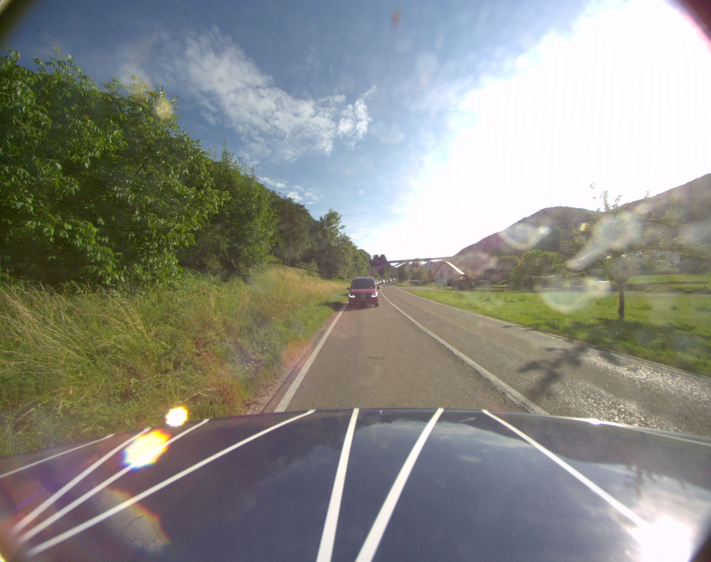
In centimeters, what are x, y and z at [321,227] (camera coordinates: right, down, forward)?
(-652, -1047, 4648)

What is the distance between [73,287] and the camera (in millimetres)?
6138

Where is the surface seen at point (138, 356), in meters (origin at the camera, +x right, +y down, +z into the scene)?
(-3.63, 1.20, 4.14)

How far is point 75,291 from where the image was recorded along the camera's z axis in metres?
5.59

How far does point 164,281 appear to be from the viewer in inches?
314

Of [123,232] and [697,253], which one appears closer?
[123,232]

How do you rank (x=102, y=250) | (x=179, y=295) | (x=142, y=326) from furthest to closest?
(x=179, y=295) → (x=102, y=250) → (x=142, y=326)

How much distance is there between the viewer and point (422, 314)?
11.7 metres

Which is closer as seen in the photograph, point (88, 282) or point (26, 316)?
point (26, 316)

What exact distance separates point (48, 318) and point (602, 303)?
26.1 meters

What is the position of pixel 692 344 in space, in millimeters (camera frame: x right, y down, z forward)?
(9031, 1626, 6716)

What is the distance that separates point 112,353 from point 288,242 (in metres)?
67.2

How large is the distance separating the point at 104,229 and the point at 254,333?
4.59m

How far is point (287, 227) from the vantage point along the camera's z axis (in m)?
60.9

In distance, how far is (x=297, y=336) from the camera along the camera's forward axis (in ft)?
23.4

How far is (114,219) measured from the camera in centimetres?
712

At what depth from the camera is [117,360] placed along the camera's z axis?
3.87m

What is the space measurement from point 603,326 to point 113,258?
51.6ft

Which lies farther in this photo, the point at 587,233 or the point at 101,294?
the point at 587,233

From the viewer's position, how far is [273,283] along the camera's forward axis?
60.5ft

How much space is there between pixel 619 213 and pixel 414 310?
33.9 ft

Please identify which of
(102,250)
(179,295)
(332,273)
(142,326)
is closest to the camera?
(142,326)

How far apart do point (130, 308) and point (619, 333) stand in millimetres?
14161
